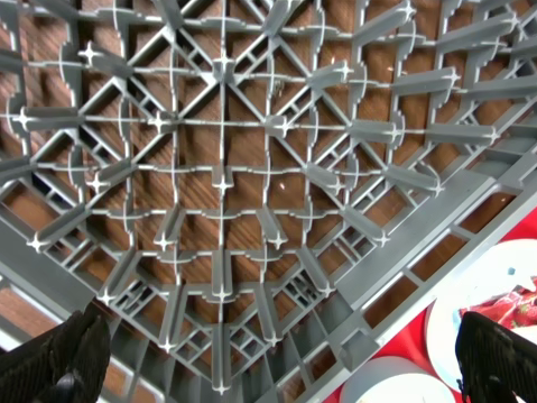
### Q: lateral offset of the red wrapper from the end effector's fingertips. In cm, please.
Right: 24.5 cm

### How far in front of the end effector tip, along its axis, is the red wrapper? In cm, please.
Approx. 21.2 cm

